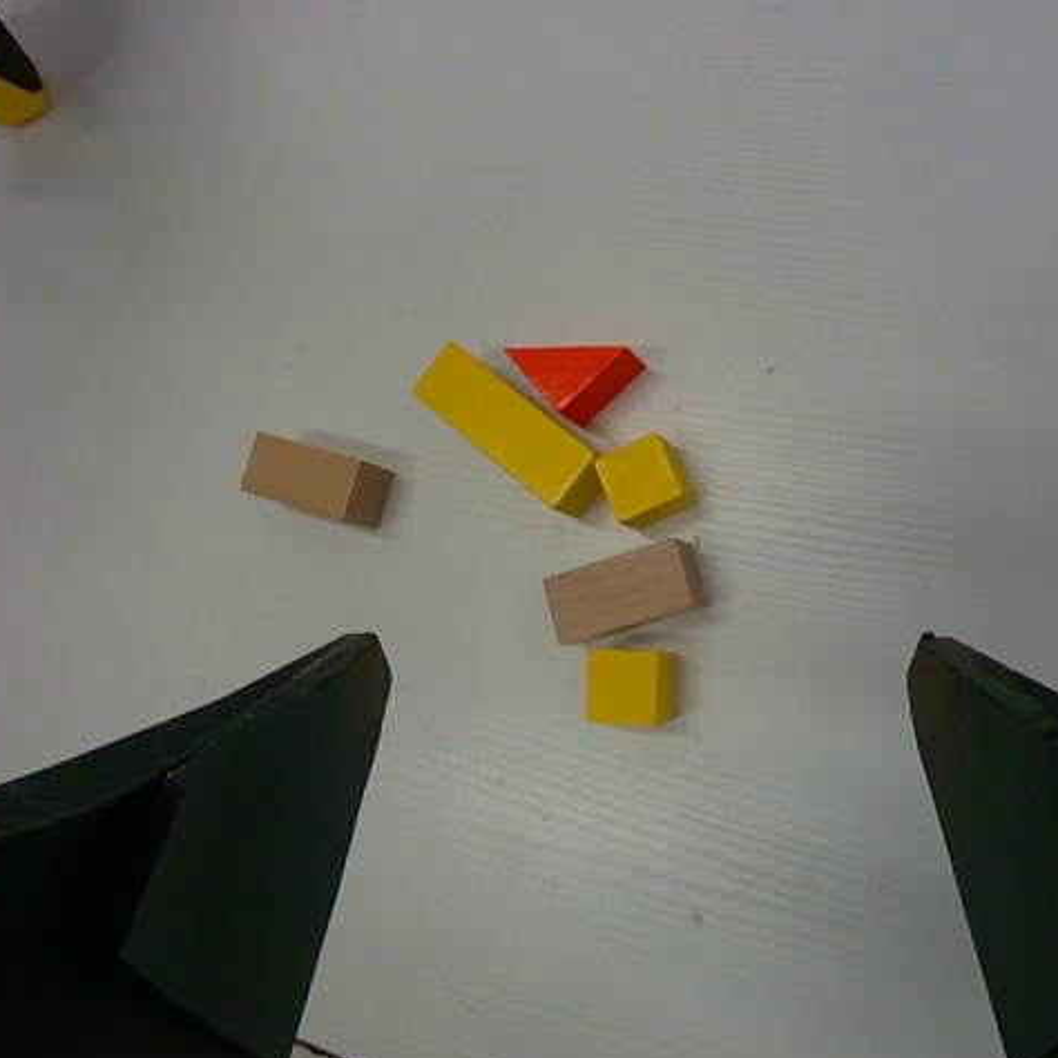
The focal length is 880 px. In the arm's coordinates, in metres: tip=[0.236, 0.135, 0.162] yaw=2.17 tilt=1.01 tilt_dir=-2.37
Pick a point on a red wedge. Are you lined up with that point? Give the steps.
Red wedge: pixel (576, 373)
Going straight down, the gripper lands at: (771, 650)
Offset right in the image ≈ -0.063 m
Offset up in the image ≈ 0.096 m
Image right, in the arm's axes = (cos(yaw), sin(yaw)) = (cos(2.17), sin(2.17)) = (-0.564, 0.826)
Image up, in the arm's axes = (-sin(yaw), cos(yaw)) = (-0.826, -0.564)
Move = offset right × image right + offset up × image up = -0.063 × (-0.564, 0.826) + 0.096 × (-0.826, -0.564) = (-0.044, -0.106) m
New position = tip + move = (0.236, 0.135) + (-0.044, -0.106) = (0.192, 0.029) m
Length of the move = √((-0.044)² + (-0.106)²) = 0.115 m
Lined up (within 0.02 m)? 0.115 ≥ 0.02, so no
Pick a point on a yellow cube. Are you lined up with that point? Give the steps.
Yellow cube: pixel (632, 686)
Going straight down, the gripper lands at: (771, 650)
Offset right in the image ≈ -0.043 m
Offset up in the image ≈ -0.012 m
Image right, in the arm's axes = (cos(yaw), sin(yaw)) = (cos(2.17), sin(2.17)) = (-0.564, 0.826)
Image up, in the arm's axes = (-sin(yaw), cos(yaw)) = (-0.826, -0.564)
Move = offset right × image right + offset up × image up = -0.043 × (-0.564, 0.826) + (-0.012) × (-0.826, -0.564) = (0.034, -0.029) m
New position = tip + move = (0.236, 0.135) + (0.034, -0.029) = (0.270, 0.106) m
Length of the move = √(0.034² + (-0.029)²) = 0.045 m
Lined up (within 0.02 m)? 0.045 ≥ 0.02, so no
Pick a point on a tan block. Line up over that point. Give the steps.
Tan block: pixel (320, 478)
Going straight down, the gripper lands at: (771, 650)
Offset right in the image ≈ -0.167 m
Offset up in the image ≈ 0.066 m
Image right, in the arm's axes = (cos(yaw), sin(yaw)) = (cos(2.17), sin(2.17)) = (-0.564, 0.826)
Image up, in the arm's axes = (-sin(yaw), cos(yaw)) = (-0.826, -0.564)
Move = offset right × image right + offset up × image up = -0.167 × (-0.564, 0.826) + 0.066 × (-0.826, -0.564) = (0.040, -0.175) m
New position = tip + move = (0.236, 0.135) + (0.040, -0.175) = (0.276, -0.040) m
Length of the move = √(0.040² + (-0.175)²) = 0.180 m
Lined up before the move (within 0.02 m)? 0.180 ≥ 0.02, so no
